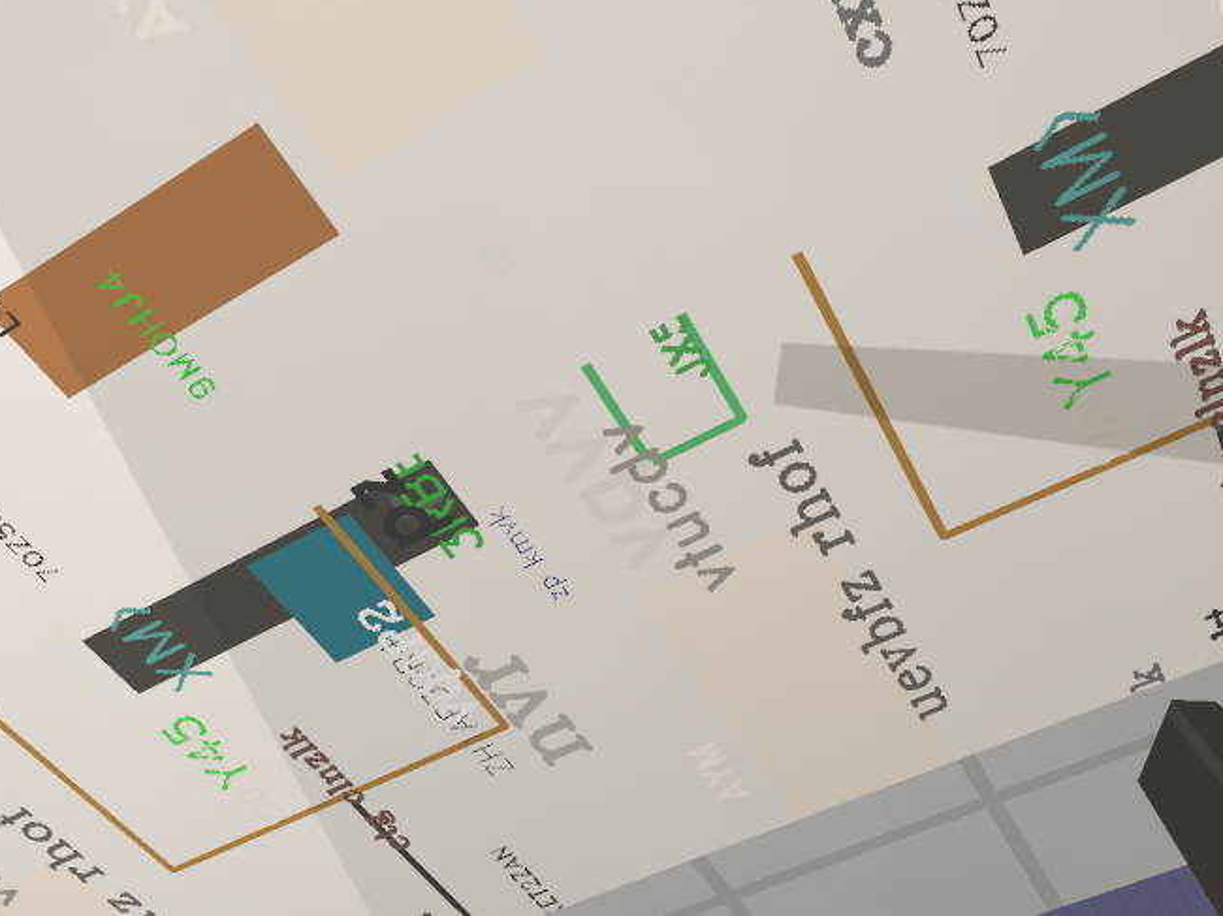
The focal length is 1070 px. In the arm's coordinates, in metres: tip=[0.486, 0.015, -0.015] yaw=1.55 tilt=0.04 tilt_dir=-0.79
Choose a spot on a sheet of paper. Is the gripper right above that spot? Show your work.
Sheet of paper: at (520, 375)
Spot straight below the gripper: (547, 325)
Error right in the picture ≈ -0.004 m
Error up in the picture ≈ -0.008 m
Picture right, in the arm's axes = (cos(yaw), sin(yaw)) = (cos(1.55), sin(1.55)) = (0.021, 1.000)
Picture up, in the arm's axes = (-sin(yaw), cos(yaw)) = (-1.000, 0.021)
Move = error right * picture right + error up * picture up = -0.004 * (0.021, 1.000) + (-0.008) * (-1.000, 0.021) = (0.008, -0.004) m
Target = tip + move = (0.486, 0.015) + (0.008, -0.004) = (0.494, 0.011) m
Length of the move = sqrt(0.008^2 + (-0.004)^2) = 0.009 m
Lined up (within 0.02 m)? 0.009 < 0.02, so yes
